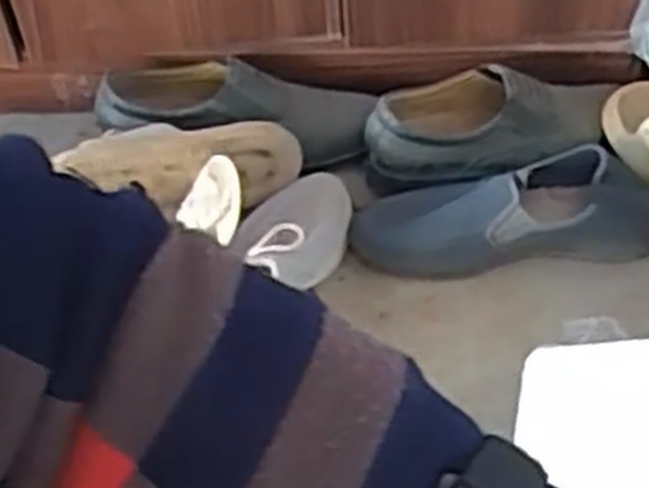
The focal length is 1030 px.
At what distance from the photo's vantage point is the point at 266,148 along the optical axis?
3.048 ft

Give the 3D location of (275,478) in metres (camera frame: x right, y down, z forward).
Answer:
(-0.012, 0.060, 0.270)

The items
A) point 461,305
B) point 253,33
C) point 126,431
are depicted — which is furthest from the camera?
point 253,33

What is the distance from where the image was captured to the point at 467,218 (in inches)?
34.53

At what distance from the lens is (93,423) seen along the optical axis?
272mm

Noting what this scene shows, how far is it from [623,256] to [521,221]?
112 mm

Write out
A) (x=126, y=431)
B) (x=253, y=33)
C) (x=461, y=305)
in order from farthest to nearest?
(x=253, y=33)
(x=461, y=305)
(x=126, y=431)

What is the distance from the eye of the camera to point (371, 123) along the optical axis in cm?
91.5

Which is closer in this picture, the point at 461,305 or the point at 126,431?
the point at 126,431

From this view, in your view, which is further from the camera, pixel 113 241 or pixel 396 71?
pixel 396 71

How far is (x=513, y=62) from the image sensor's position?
972 mm

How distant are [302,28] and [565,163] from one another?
27.8cm

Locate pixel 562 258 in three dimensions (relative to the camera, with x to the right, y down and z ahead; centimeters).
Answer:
(21.0, 1.3, 90.2)

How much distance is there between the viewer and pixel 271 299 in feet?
0.997

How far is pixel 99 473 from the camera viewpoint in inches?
10.83

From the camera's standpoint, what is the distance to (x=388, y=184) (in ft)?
3.071

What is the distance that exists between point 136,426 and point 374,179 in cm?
68.5

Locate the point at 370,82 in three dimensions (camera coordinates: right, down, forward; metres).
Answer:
(0.045, -0.158, 1.000)

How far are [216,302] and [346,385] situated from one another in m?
0.042

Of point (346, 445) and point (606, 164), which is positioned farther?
point (606, 164)

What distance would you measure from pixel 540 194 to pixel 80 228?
2.283ft

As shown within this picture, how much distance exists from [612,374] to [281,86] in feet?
1.694

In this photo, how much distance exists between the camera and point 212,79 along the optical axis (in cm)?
99.6
